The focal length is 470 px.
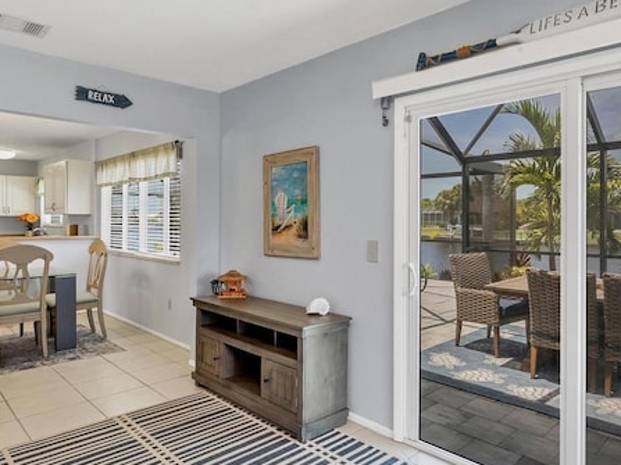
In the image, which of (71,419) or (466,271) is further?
(71,419)

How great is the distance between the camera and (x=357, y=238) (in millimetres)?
3171

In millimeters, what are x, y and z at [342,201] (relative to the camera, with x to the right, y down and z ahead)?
(231, -218, 3278)

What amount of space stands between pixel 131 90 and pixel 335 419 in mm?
3040

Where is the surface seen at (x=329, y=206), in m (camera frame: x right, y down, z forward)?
(0.15, -0.19, 3.38)

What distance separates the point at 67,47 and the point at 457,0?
269 centimetres

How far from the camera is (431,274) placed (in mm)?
2802

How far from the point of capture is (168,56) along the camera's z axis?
3534 millimetres

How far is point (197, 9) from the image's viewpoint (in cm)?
274

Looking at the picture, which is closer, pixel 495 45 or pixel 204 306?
pixel 495 45

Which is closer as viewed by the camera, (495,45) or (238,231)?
(495,45)

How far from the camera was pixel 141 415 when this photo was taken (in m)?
3.43

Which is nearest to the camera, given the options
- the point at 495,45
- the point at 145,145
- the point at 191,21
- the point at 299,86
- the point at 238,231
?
the point at 495,45

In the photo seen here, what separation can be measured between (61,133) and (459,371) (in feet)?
21.0

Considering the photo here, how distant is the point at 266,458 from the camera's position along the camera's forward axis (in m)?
2.79

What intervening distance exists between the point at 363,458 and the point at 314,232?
60.1 inches

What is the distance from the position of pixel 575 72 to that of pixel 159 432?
319cm

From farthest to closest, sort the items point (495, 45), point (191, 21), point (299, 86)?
point (299, 86) > point (191, 21) > point (495, 45)

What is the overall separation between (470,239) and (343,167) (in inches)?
41.6

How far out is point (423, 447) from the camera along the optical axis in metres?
2.82

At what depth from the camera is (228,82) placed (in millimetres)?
4163

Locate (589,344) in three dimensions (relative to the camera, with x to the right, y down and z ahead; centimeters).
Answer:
(132, 53, 214)

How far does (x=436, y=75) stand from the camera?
8.38 feet
